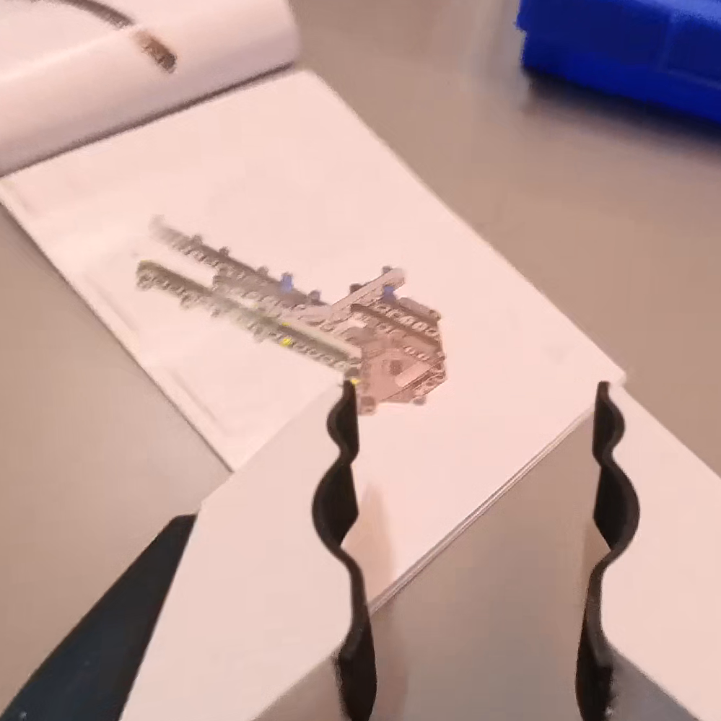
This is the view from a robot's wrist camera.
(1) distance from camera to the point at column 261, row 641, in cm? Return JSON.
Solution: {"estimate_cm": 7.1}
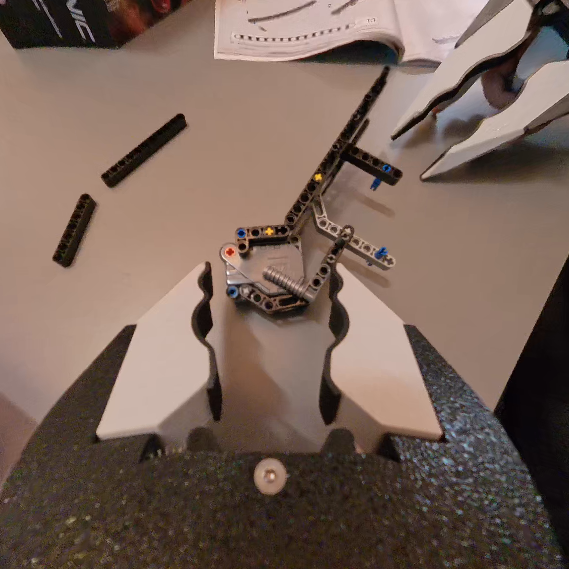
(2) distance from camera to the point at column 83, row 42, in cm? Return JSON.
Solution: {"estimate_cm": 24.6}
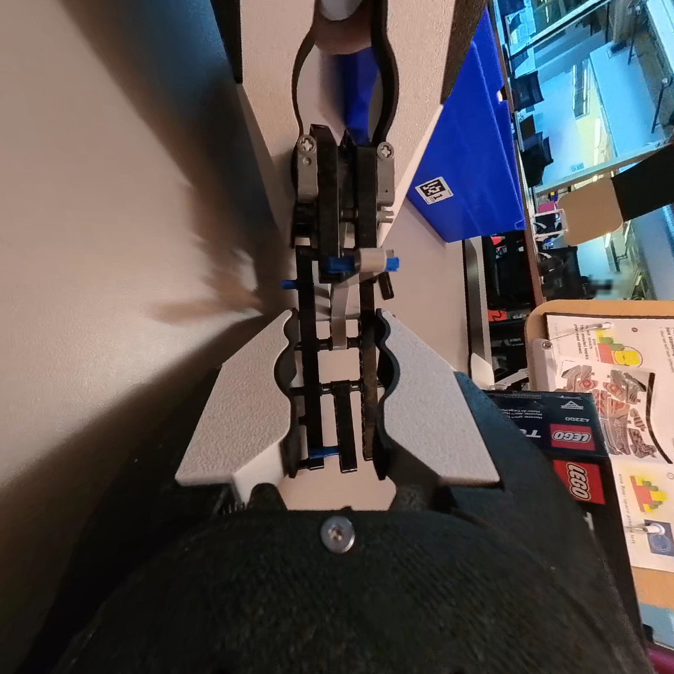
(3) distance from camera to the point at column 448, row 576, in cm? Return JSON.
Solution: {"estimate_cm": 4.5}
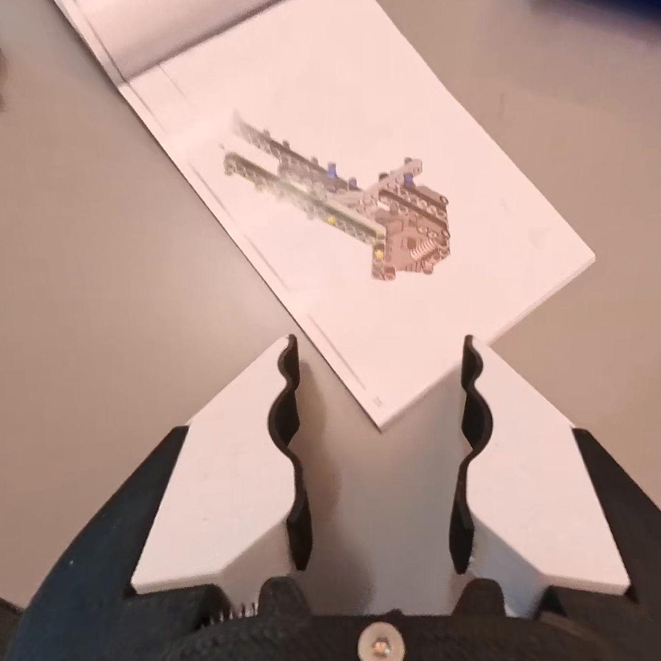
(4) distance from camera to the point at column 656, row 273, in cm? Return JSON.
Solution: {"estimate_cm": 16.9}
